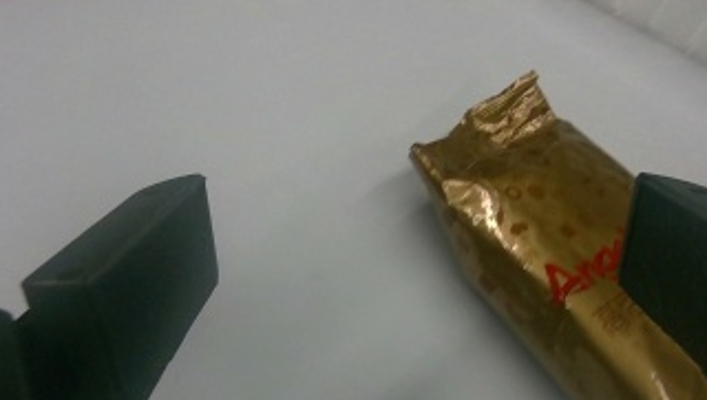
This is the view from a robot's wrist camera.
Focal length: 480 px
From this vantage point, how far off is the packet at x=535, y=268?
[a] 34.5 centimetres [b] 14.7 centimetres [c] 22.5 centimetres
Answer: [b] 14.7 centimetres
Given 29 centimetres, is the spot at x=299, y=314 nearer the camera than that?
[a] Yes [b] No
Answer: [a] Yes
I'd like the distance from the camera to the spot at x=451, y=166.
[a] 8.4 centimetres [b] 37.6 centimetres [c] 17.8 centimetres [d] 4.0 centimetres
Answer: [c] 17.8 centimetres
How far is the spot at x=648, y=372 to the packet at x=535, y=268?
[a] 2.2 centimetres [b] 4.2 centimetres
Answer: [b] 4.2 centimetres
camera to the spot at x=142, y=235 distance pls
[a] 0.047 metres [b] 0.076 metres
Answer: [b] 0.076 metres
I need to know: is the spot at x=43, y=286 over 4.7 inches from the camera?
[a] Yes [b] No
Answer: [b] No
